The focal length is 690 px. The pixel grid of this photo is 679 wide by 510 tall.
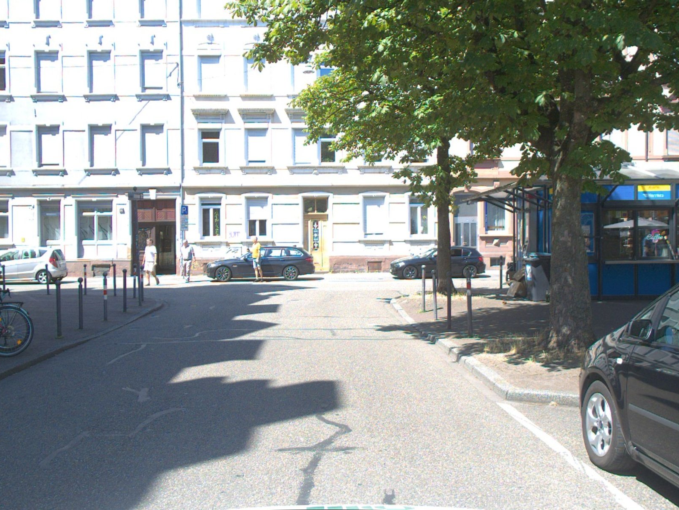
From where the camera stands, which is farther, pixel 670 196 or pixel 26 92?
pixel 26 92

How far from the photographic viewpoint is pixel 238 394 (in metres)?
7.32

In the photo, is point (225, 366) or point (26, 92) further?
point (26, 92)

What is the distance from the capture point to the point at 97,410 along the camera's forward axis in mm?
6825

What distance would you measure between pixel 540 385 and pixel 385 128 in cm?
1039

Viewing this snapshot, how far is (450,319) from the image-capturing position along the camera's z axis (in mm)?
13956

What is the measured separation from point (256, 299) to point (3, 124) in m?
22.0

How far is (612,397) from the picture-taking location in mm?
4999

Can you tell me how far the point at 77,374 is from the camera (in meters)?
8.84

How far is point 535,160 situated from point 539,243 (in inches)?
347

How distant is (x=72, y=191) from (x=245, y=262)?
10883mm

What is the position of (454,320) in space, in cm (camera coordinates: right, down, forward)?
(234, 126, 1404)

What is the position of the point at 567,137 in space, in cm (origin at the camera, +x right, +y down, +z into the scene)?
(299, -147, 907)

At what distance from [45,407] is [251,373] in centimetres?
244

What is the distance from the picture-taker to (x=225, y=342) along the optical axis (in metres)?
11.3

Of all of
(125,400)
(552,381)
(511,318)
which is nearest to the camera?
(125,400)

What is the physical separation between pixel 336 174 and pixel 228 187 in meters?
5.53

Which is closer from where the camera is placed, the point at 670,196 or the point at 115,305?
the point at 670,196

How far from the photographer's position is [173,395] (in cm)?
733

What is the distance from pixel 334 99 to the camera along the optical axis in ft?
57.8

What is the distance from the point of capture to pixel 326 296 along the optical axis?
817 inches

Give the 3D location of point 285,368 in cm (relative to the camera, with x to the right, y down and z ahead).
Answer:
(-70, 140, 887)

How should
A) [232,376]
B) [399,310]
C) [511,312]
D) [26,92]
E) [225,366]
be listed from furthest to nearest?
[26,92], [399,310], [511,312], [225,366], [232,376]
